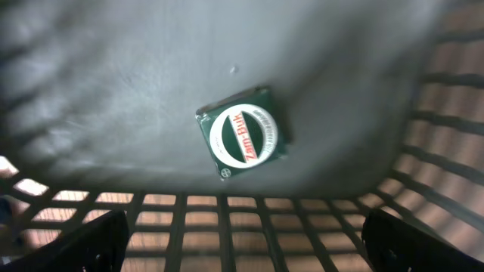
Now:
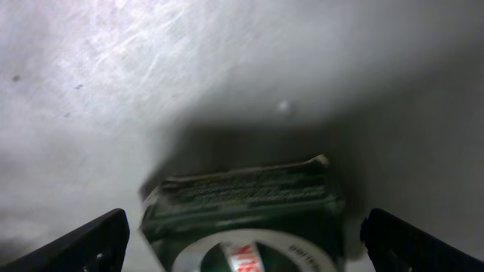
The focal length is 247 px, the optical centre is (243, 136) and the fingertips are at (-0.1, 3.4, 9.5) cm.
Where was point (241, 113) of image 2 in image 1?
[218, 76]
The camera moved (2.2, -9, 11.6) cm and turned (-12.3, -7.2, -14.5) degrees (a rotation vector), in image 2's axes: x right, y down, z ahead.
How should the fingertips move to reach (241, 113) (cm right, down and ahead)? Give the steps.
In image 1: (218, 76)
Lens distortion: small
Corrected for the turn = (218, 76) rotated by (12.3, 7.2, 14.5) degrees = (272, 16)
Disparity in y = 16 - 113 = -97 px
Pixels from centre = 16 - 136 = -120 px
Depth = (focal length * move down - pixels from centre * move ahead) / disparity = (247 * (-9) - (-120) * 11.6) / (-97) = (-2223 - (-1392)) / (-97) = -831 / (-97) = 8.6 cm
Right of the camera = (x - centre x) * depth / focal length = (241 - 243) * 8.6 / 247 = -0.1 cm
Down from the camera = (y - centre y) * depth / focal length = (113 - 136) * 8.6 / 247 = -0.8 cm
From the fingertips = (right, down, depth) - fingertips = (-0.1, -0.8, 8.6) - (-0.1, 3.4, 9.5) = (0.0, -4.2, -0.9) cm
Would the fingertips close on that exact spot? no
